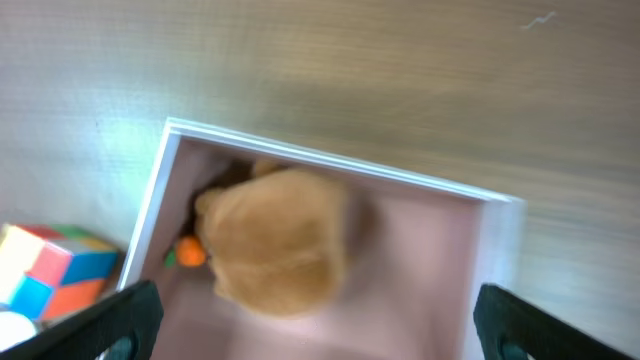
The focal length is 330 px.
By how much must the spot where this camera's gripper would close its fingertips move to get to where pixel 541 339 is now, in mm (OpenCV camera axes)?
(47, -1, -27)

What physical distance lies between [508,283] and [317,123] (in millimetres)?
200

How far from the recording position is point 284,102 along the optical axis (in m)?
0.282

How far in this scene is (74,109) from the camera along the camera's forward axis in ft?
0.949

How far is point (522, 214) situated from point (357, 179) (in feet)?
0.496

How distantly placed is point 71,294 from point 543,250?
1.178 feet

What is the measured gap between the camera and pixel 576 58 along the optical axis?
0.909 feet

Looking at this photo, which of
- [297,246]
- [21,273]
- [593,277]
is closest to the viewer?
[297,246]

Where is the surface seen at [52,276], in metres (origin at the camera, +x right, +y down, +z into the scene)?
(-0.180, 0.066, 0.218)

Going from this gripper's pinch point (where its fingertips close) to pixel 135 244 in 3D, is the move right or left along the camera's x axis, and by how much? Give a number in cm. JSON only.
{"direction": "left", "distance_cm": 10.0}

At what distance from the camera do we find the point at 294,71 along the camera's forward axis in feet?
0.938

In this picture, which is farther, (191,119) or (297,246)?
(191,119)

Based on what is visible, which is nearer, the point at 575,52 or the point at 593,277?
the point at 593,277

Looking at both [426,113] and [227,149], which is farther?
[426,113]

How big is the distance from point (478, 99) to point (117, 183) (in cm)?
31.8

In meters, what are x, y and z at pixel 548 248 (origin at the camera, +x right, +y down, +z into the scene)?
(0.184, 0.055, 0.255)

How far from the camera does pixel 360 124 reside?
0.276 m

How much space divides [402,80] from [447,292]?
178 mm

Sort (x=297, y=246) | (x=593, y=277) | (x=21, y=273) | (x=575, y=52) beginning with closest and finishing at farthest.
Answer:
(x=297, y=246) → (x=21, y=273) → (x=593, y=277) → (x=575, y=52)

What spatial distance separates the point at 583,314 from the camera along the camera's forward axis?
0.247 m

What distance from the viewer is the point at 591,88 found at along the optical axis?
0.895 ft

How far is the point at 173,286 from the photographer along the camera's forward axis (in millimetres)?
229

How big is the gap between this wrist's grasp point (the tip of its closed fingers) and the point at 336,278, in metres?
0.106

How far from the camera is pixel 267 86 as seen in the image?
28.5 centimetres

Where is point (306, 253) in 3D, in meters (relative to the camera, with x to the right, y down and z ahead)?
(-0.006, 0.041, 0.178)

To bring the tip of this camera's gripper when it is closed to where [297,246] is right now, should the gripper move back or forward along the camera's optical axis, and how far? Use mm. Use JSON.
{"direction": "forward", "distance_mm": 83}

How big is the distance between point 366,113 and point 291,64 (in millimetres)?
80
